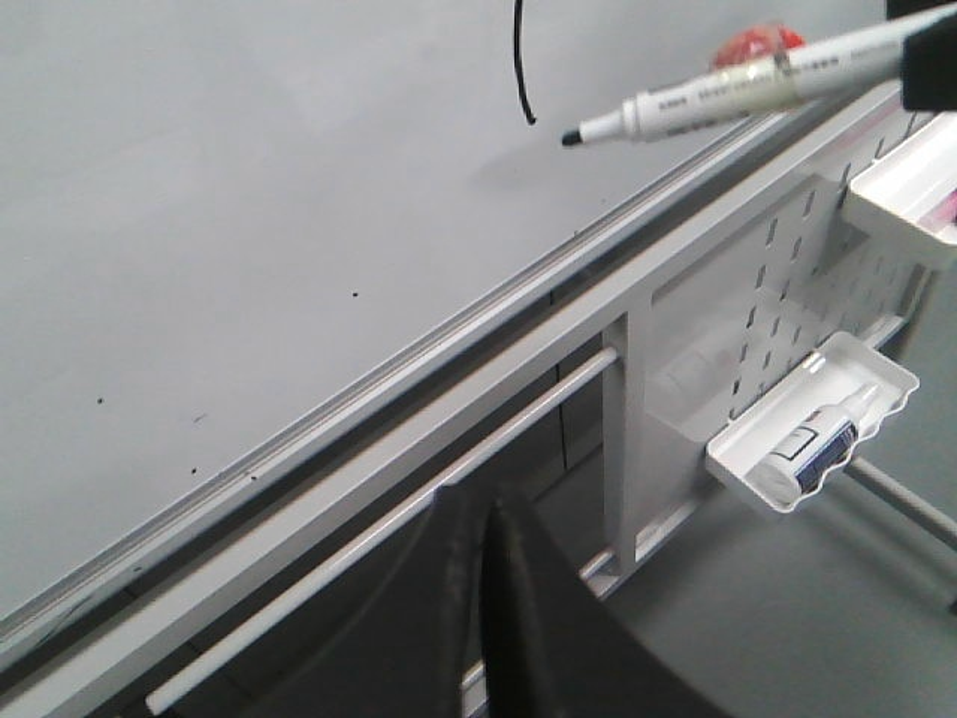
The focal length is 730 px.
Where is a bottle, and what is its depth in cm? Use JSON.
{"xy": [823, 440], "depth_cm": 61.9}
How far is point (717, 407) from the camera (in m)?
0.616
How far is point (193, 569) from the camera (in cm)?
30.8
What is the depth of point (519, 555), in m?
0.089
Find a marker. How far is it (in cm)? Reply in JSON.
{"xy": [772, 83], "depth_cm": 20.5}
